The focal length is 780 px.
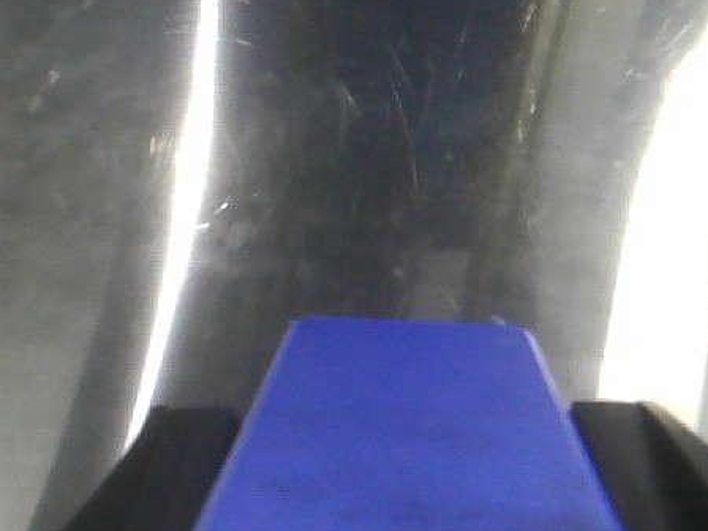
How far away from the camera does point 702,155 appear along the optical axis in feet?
0.812

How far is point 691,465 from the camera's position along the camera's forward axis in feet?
0.288

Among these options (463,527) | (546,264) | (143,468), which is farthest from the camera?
(546,264)

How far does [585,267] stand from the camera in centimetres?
23.6

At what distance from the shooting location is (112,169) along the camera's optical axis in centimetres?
24.7

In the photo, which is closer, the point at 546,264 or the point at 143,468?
the point at 143,468

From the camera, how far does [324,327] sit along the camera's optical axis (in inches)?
4.72

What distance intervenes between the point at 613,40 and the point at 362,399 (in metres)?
0.196

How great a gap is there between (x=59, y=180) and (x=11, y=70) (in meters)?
0.040

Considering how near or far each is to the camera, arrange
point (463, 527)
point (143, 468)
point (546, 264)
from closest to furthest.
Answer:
point (463, 527)
point (143, 468)
point (546, 264)

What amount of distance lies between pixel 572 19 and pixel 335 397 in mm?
196

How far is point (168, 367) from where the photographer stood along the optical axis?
235 millimetres

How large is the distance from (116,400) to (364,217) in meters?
0.090

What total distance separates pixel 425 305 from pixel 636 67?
0.105m

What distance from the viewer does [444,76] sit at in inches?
9.83

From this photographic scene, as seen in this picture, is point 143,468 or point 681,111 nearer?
point 143,468

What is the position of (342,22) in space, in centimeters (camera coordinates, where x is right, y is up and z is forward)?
(-0.4, 7.9, 25.4)

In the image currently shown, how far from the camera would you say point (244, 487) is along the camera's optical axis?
0.081 m

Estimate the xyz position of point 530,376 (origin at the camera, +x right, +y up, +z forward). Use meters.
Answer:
(0.023, -0.015, 0.103)

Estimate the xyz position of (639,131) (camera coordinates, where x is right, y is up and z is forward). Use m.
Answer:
(0.091, 0.043, 0.244)

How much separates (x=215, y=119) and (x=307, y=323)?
0.141 meters

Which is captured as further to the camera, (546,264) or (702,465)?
(546,264)

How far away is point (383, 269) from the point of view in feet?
0.785
